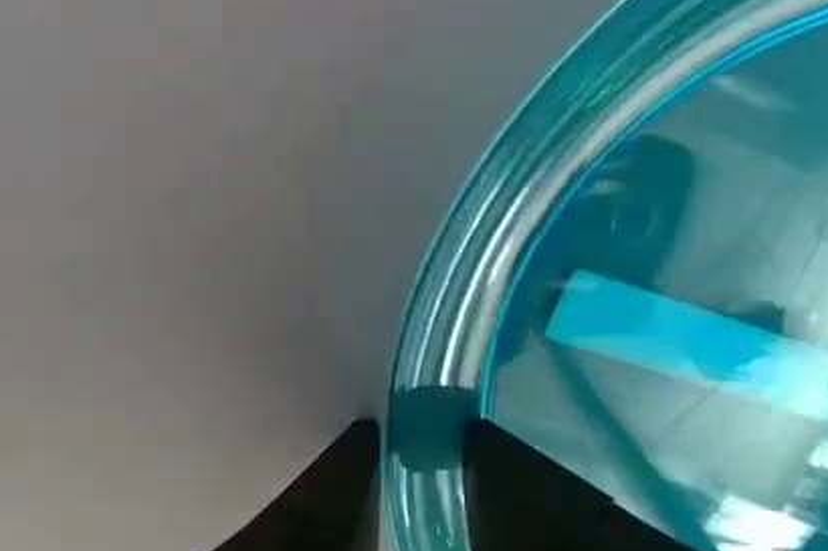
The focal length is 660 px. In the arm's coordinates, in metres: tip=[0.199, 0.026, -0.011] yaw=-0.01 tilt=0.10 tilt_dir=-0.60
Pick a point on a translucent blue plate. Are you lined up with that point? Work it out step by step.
Translucent blue plate: at (703, 305)
Going straight down, the gripper lands at: (411, 426)
Gap right in the image ≈ 0.052 m
Gap up in the image ≈ 0.020 m
Image right, in the arm's axes = (cos(yaw), sin(yaw)) = (cos(-0.01), sin(-0.01)) = (1.000, -0.010)
Image up, in the arm's axes = (-sin(yaw), cos(yaw)) = (0.010, 1.000)
Move = gap right × image right + gap up × image up = 0.052 × (1.000, -0.010) + 0.020 × (0.010, 1.000) = (0.052, 0.019) m
New position = tip + move = (0.199, 0.026) + (0.052, 0.019) = (0.251, 0.045) m
Length of the move = √(0.052² + 0.019²) = 0.055 m
Lined up (within 0.02 m)? 0.055 ≥ 0.02, so no
